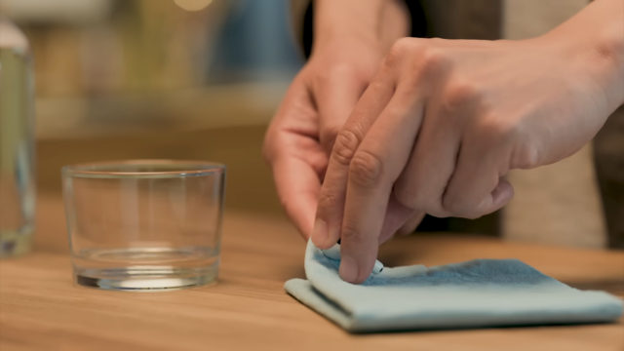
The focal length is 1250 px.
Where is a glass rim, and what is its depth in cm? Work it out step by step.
Position in the image: (145, 163)
Opposite edges: (61, 171), (225, 167)
Size in the image = sqrt((225 - 61)^2 + (171 - 167)^2) = 164 px
Actual size: about 8.6 cm
Depth = focal length * actual size / size in the image = 1250 * 8.6 / 164 = 65.5 cm
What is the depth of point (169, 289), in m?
0.622
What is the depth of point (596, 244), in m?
0.810
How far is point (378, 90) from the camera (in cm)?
59.5
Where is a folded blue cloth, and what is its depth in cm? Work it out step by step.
Position in the image: (446, 294)
Opposite edges: (285, 286), (621, 303)
Size in the image = sqrt((621 - 285)^2 + (303 - 286)^2) = 336 px
Actual size: about 14.7 cm
Depth = focal length * actual size / size in the image = 1250 * 14.7 / 336 = 54.7 cm
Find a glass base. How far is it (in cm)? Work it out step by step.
Position in the image: (146, 278)
Opposite edges: (75, 279), (216, 277)
Size in the image = sqrt((216 - 75)^2 + (279 - 277)^2) = 141 px
Actual size: about 7.0 cm
Depth = focal length * actual size / size in the image = 1250 * 7.0 / 141 = 62.1 cm
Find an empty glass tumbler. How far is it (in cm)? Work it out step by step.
Position in the image: (144, 222)
Opposite edges: (68, 224), (220, 222)
Size in the image = sqrt((220 - 68)^2 + (224 - 222)^2) = 152 px
Actual size: about 7.5 cm
Depth = focal length * actual size / size in the image = 1250 * 7.5 / 152 = 61.7 cm
